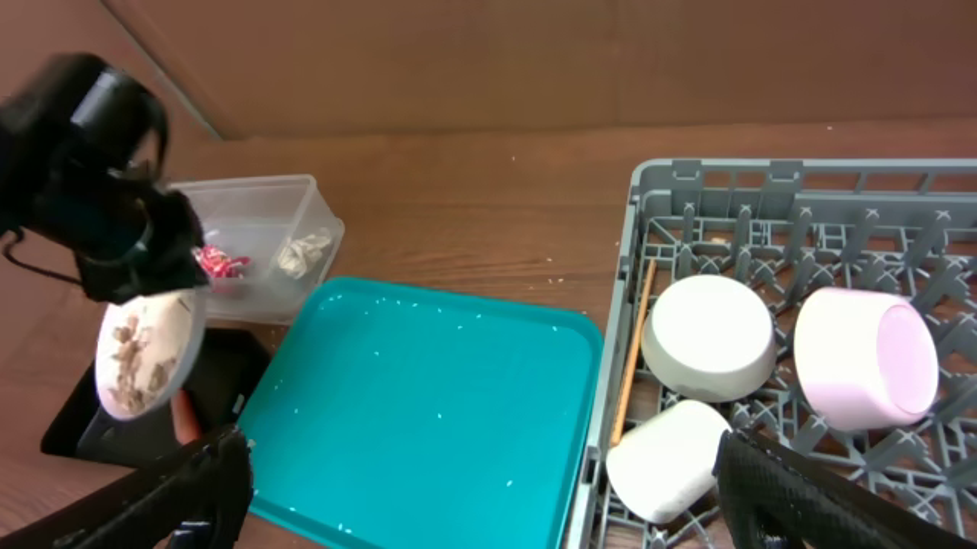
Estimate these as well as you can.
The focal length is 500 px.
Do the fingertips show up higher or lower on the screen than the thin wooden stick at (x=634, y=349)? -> lower
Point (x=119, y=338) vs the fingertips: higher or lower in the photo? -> higher
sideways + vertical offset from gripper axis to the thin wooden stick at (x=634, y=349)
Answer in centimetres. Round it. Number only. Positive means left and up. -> -14, -19
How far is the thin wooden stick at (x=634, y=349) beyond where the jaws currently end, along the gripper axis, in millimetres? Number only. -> 331
